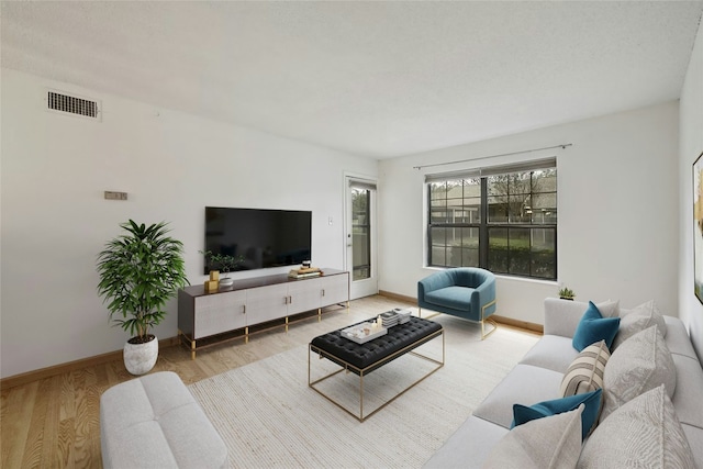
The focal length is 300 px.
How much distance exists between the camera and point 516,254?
429 cm

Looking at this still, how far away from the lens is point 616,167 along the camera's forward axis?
3.39m

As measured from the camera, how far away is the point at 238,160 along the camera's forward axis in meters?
3.95

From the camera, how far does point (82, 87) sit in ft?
9.37

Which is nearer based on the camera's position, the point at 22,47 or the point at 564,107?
the point at 22,47

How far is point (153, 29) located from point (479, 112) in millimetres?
3124

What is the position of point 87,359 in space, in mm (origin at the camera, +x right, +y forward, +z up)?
(-2587, 2900, -1226)

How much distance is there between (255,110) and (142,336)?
8.63ft

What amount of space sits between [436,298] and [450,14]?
10.1 ft

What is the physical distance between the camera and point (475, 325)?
4109mm

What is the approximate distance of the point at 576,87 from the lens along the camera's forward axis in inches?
109

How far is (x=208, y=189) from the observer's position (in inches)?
145

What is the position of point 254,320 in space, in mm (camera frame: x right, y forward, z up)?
(-1164, 3547, -1026)

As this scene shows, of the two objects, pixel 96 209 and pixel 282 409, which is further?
pixel 96 209

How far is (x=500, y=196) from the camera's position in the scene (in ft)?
14.5

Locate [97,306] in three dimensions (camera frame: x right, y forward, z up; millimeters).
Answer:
(-2555, 2977, -729)

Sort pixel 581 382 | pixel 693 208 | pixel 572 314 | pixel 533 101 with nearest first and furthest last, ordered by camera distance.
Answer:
1. pixel 581 382
2. pixel 693 208
3. pixel 572 314
4. pixel 533 101

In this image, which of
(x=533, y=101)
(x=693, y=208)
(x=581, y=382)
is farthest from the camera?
(x=533, y=101)

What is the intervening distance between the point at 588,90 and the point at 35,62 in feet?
16.0

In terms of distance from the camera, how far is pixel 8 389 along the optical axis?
8.27ft

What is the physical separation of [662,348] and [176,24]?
327cm

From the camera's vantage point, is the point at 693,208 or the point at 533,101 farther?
the point at 533,101

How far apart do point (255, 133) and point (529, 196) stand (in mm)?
3936
